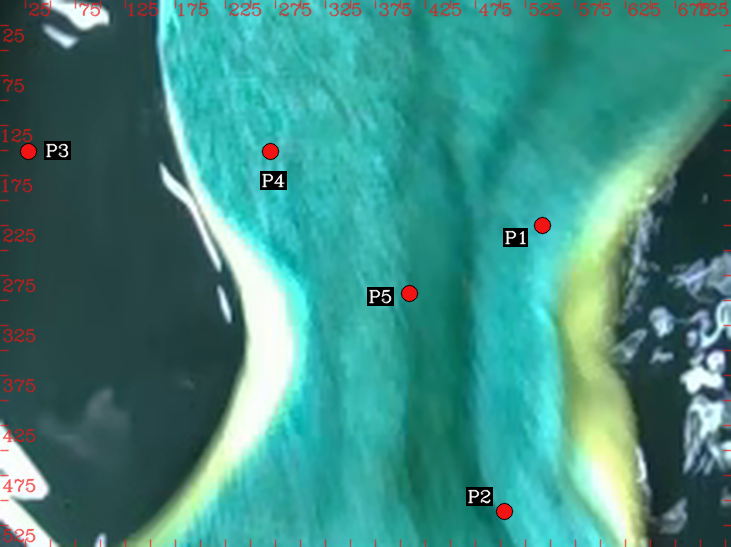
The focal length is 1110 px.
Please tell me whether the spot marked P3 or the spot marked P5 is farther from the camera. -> the spot marked P3
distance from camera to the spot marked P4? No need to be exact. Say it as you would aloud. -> five inches
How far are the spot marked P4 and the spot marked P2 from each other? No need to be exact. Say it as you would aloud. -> two inches
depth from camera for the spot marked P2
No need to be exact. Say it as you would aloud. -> five inches
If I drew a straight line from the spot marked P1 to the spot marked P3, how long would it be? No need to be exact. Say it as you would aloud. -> three inches
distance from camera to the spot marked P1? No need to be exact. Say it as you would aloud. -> five inches
